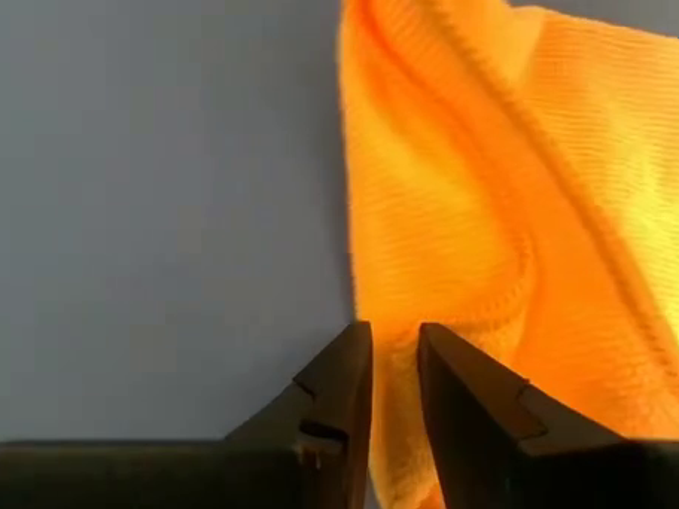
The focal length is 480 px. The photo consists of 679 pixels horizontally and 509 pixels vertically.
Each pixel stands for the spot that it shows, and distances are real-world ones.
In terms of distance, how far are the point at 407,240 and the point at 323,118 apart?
40mm

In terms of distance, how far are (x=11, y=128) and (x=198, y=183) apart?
0.161ft

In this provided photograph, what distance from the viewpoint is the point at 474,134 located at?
12.4cm

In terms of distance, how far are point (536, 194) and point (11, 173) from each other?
0.437ft

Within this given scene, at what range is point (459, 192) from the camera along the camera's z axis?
0.403 ft

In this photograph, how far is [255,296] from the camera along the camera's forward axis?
12.4 centimetres

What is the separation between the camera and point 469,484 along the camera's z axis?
7.2 centimetres

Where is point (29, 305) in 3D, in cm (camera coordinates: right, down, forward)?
(-7.7, 1.3, 11.9)

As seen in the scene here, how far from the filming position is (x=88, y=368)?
11.8cm

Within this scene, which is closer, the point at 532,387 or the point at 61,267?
the point at 532,387

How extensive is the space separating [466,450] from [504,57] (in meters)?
0.096

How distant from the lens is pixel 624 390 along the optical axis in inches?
4.50

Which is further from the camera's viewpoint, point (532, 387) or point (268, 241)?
point (268, 241)

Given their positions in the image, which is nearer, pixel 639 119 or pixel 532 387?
pixel 532 387

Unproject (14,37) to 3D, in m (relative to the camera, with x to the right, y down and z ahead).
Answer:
(-0.083, -0.056, 0.124)

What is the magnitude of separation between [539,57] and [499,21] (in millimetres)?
15

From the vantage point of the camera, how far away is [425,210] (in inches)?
4.74

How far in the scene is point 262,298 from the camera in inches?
4.88

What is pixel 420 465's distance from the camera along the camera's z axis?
4.32 inches

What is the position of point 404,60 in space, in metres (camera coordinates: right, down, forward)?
(0.017, -0.050, 0.124)

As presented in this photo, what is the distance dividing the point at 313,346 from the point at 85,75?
91 mm
